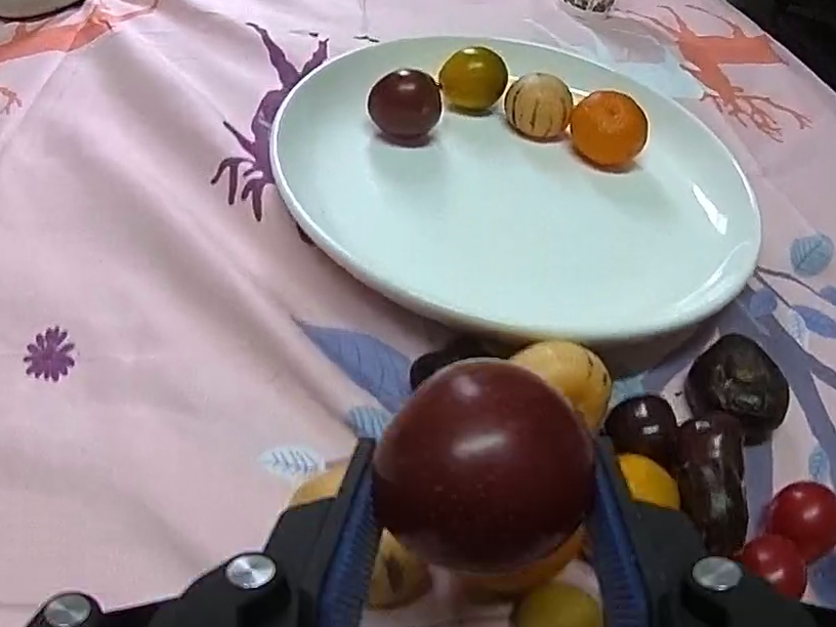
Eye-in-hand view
Which direction would be a mistaken instruction for sliding from the smooth dark red round fruit @ [484, 467] over to the orange @ [610, 125] in this image, left or right?
=> left
In a Cartesian frame with y pointing up over the image, would subtracting the y of the smooth dark red round fruit @ [484, 467] from the y of the orange @ [610, 125] give a positive or negative number?
=> positive
If this photo were rotated 180 degrees, would the orange @ [610, 125] end up left of centre?
=> yes
Which of the orange @ [610, 125] or the smooth dark red round fruit @ [484, 467] sits with a smaller gap to the image's upper border?
=> the orange
